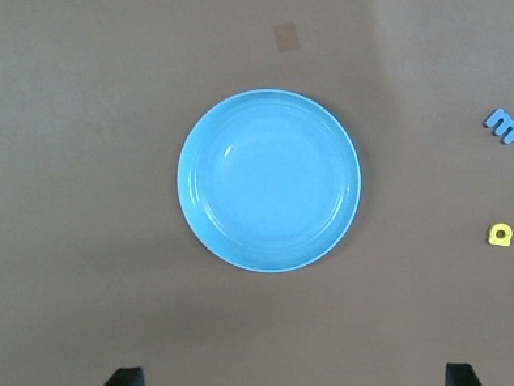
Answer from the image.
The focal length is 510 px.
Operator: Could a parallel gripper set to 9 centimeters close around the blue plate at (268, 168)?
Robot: No.
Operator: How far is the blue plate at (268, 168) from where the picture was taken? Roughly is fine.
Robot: Roughly 56 centimeters.
